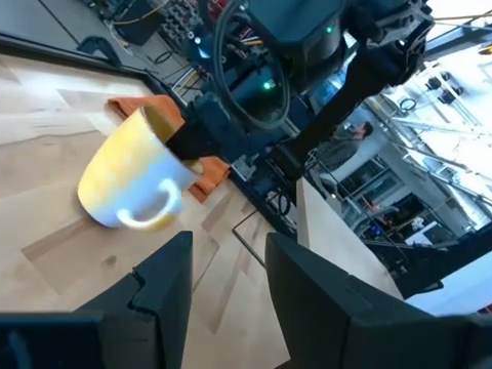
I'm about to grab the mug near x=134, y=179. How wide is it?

9 cm

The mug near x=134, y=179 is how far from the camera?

29 cm

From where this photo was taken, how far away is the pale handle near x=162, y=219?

31 cm

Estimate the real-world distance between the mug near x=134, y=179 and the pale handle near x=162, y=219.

5 cm

